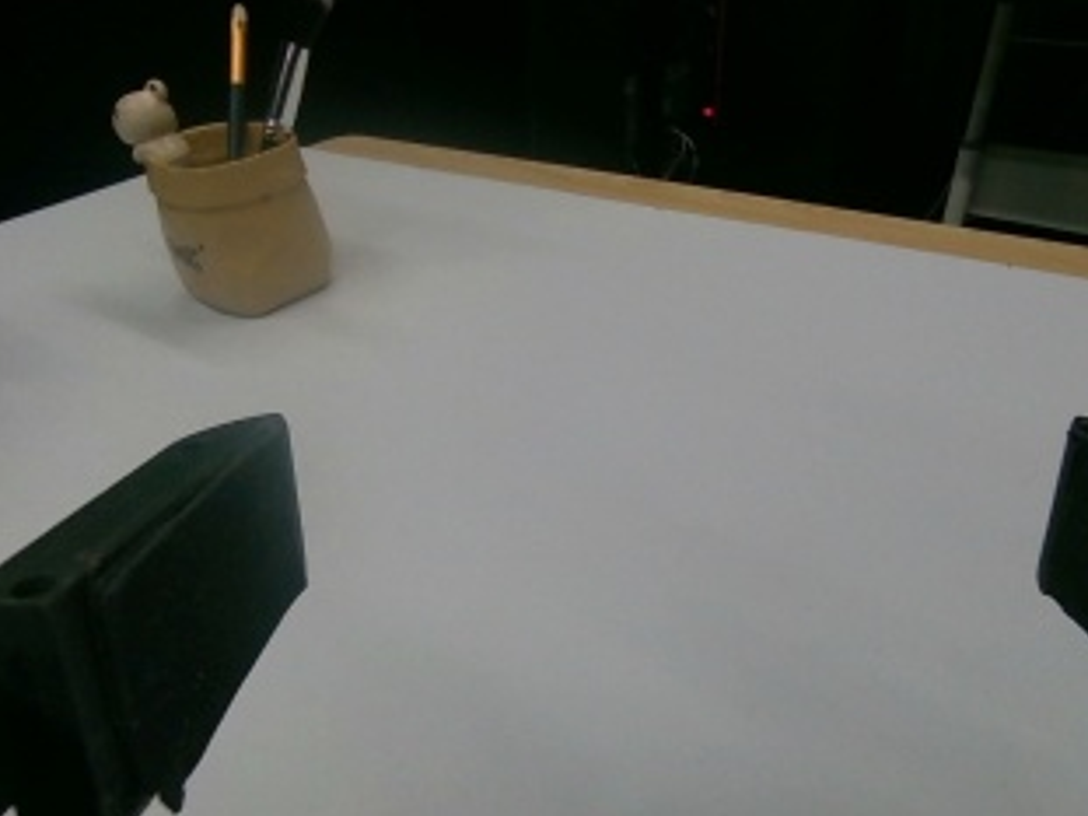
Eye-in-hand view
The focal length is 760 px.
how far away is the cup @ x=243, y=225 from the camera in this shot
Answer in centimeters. It's 35.2cm away.
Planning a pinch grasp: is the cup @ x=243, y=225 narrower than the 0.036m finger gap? Nope.
